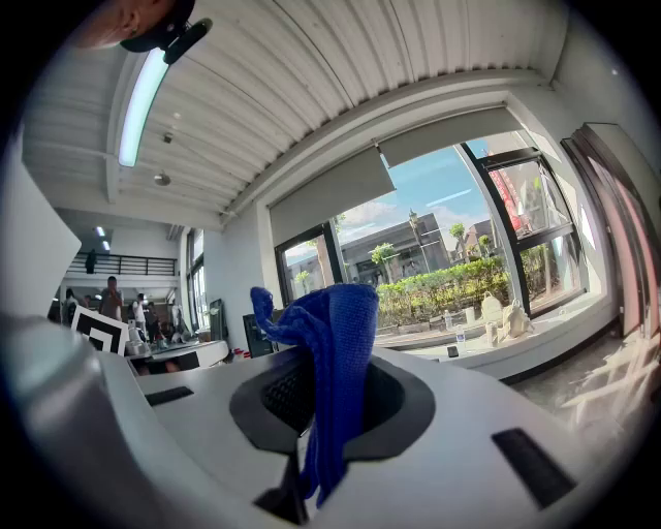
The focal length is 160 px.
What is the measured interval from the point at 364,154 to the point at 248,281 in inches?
88.17

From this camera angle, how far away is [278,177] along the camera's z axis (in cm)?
186.4

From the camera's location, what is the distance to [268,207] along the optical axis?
2242 millimetres

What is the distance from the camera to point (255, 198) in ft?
6.912

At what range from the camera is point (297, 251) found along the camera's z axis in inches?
81.63

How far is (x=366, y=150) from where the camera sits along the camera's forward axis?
4.997ft

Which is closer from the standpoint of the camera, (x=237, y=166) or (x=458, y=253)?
(x=458, y=253)

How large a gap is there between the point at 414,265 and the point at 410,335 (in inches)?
28.42

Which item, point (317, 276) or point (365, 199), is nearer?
point (365, 199)

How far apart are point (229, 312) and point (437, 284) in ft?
10.031

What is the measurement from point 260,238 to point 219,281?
1.467 metres

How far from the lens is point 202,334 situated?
2.713 m

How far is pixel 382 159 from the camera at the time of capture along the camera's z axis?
1.445m

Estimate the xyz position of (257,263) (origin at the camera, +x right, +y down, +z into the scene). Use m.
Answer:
(-1.032, -0.034, 1.982)

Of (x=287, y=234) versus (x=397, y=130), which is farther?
(x=287, y=234)

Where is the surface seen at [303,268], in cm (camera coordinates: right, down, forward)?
(-40.6, 2.1, 202.2)

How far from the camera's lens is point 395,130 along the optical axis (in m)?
1.326

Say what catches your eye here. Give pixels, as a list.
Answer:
- cloth (333, 363)
